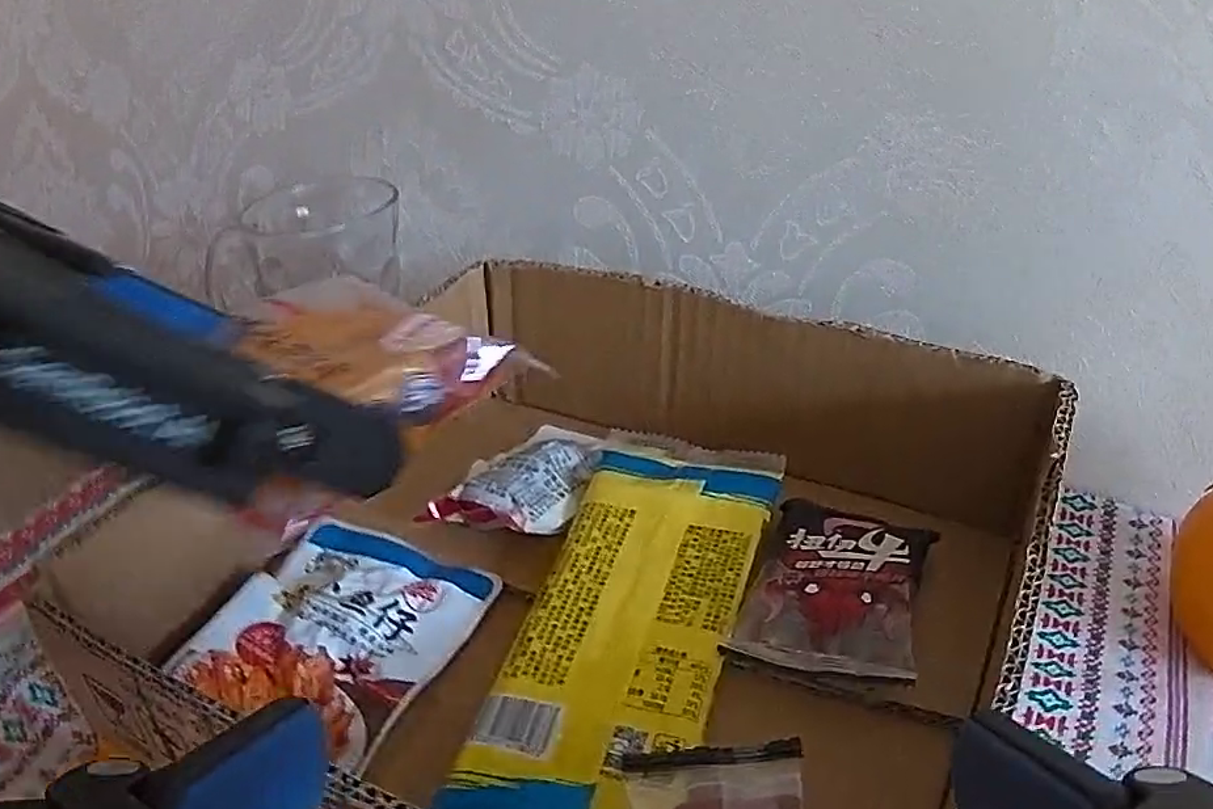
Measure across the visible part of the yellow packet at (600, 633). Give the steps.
Actual size ≈ 6.2 cm
Edge pixels: (535, 602), (713, 688)
Size in pixels = √((713 - 535)² + (688 - 602)²) = 198 px
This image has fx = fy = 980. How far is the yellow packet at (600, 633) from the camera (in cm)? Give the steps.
Distance from the camera = focal length · actual size / size in pixels = 980 · 6.2 / 198 = 30.7 cm
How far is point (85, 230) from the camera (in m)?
0.60
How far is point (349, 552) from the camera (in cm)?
33.1
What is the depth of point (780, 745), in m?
0.26
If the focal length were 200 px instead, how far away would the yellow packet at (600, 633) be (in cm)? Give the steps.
Distance from the camera = focal length · actual size / size in pixels = 200 · 6.2 / 198 = 6.3 cm
